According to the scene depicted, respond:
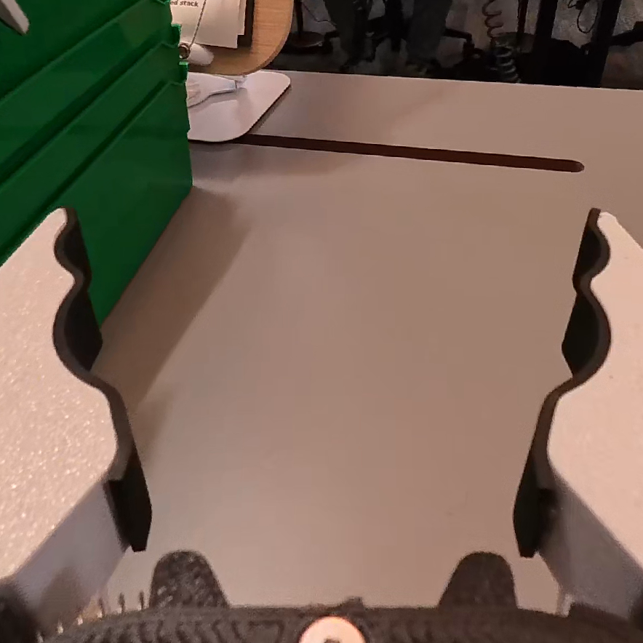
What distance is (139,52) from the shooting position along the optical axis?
0.355 meters

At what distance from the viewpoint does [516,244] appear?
41.1 centimetres

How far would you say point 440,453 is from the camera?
11.87 inches

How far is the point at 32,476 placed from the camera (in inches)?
2.84

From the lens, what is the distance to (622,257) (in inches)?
4.14

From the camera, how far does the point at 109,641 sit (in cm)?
5.5

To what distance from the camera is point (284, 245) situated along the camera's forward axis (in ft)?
1.398

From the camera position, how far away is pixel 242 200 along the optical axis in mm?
471

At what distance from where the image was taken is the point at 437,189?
465mm
